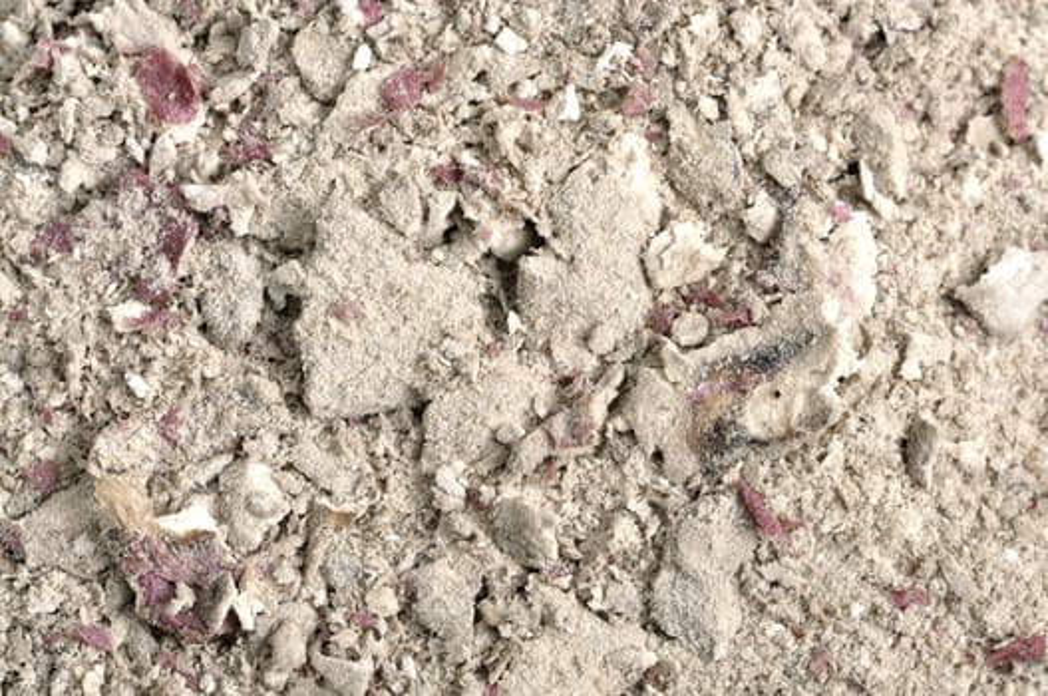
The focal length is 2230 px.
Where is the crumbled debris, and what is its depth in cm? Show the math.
Location: (702, 577)
Opposite edges: (695, 651), (714, 498)
Size in the image = √((714 - 695)² + (651 - 498)²) = 154 px
Physical size ≈ 1.2 cm
Depth = focal length × physical size / size in the image = 2230 × 1.2 / 154 = 17.4 cm
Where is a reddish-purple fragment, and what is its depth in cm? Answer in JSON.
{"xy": [170, 573], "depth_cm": 17.2}
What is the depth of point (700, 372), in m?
0.175
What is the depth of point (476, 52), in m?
0.180
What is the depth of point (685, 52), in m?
0.181
